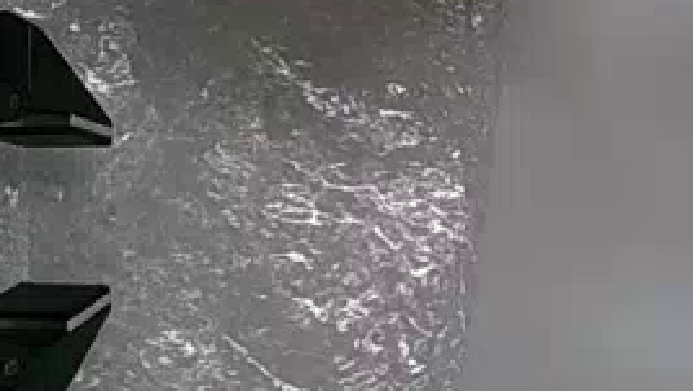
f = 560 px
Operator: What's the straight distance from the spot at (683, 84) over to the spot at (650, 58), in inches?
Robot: Estimated: 1.1in.
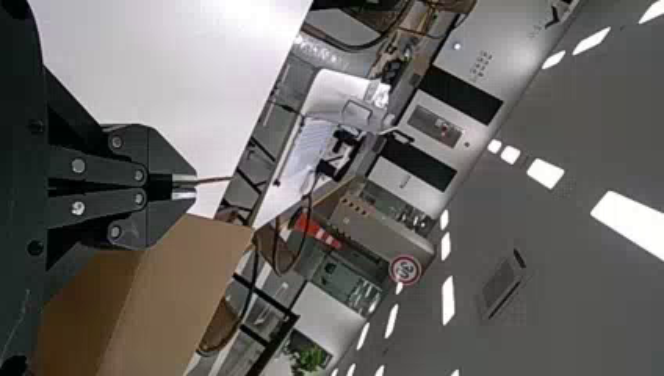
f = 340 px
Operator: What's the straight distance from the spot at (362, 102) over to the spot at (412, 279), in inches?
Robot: Estimated: 161.3in.
